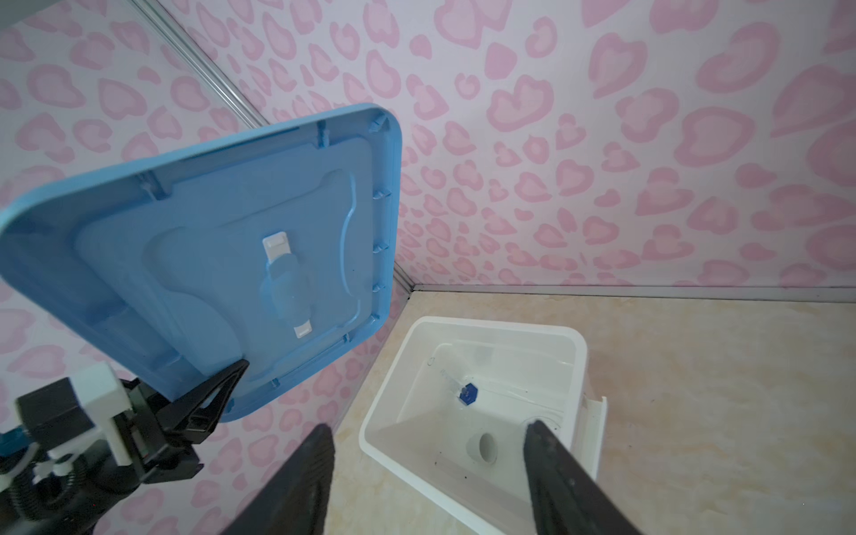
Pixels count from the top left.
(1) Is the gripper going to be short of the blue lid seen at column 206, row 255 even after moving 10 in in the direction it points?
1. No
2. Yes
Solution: 1.
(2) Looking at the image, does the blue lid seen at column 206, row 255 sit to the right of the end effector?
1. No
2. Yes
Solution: 1.
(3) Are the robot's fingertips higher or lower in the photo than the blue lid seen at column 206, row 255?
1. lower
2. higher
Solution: 1.
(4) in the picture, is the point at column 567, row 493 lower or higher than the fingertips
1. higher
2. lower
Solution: 2.
